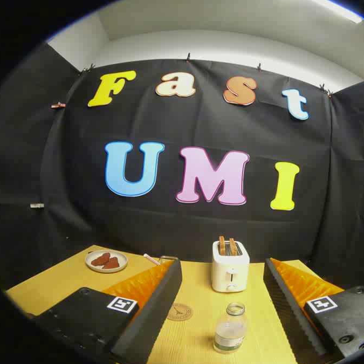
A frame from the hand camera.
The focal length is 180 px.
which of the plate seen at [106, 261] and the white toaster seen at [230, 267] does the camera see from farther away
Of the two, the plate seen at [106, 261] and the white toaster seen at [230, 267], the farther is the plate.
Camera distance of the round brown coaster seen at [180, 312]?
The depth of the round brown coaster seen at [180, 312] is 15.1 in.
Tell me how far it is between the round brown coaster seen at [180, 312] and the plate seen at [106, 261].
The segment joining the round brown coaster seen at [180, 312] and the plate seen at [106, 261] has a length of 17.4 in.
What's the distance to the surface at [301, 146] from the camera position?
The camera is separated from the surface at [301, 146] by 32.1 in.
